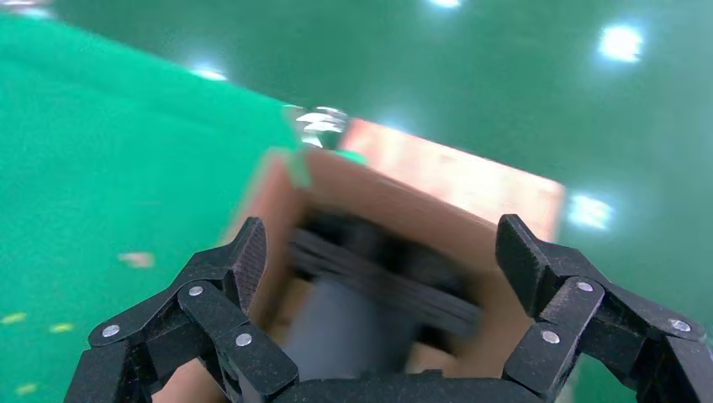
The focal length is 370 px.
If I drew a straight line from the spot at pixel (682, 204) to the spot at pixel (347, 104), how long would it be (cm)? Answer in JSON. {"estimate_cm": 46.2}
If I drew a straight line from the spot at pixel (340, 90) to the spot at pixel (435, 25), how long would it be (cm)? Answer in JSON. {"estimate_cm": 16.7}
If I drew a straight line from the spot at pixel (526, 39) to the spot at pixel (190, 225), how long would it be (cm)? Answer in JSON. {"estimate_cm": 52.4}
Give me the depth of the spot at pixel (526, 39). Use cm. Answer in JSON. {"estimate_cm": 51.3}
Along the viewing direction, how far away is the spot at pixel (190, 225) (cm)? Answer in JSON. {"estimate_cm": 46.8}
